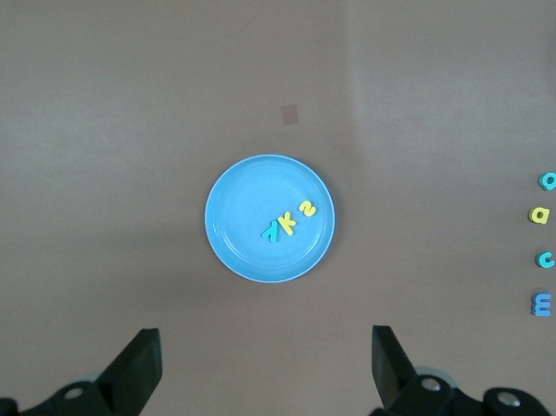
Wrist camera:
does the tool need to go right to center on the blue plate located at <242, 213>
nope
Is the blue plate located at <242, 213> still farther away than 900 mm along the line the tool tip is pointing?
nope
